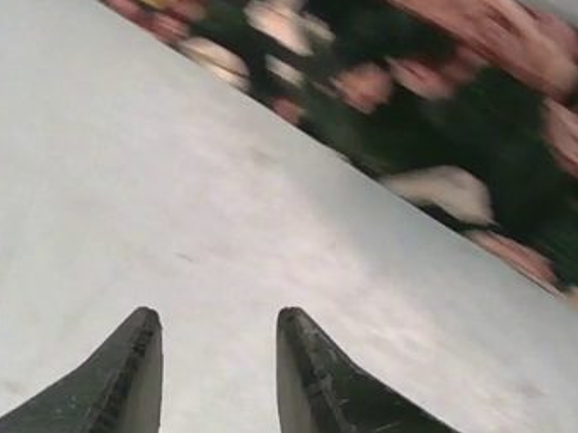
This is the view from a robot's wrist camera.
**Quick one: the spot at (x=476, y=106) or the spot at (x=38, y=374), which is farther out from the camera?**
The spot at (x=38, y=374)

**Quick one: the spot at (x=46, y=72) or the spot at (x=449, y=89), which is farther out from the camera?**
The spot at (x=46, y=72)

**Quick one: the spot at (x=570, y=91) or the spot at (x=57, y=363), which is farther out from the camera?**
The spot at (x=57, y=363)

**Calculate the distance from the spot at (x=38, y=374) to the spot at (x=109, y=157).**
3.2 inches

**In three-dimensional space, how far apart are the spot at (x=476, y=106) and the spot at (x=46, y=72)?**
4.6 inches

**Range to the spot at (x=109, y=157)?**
7.9 inches

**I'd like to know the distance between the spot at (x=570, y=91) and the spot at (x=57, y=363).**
6.6 inches

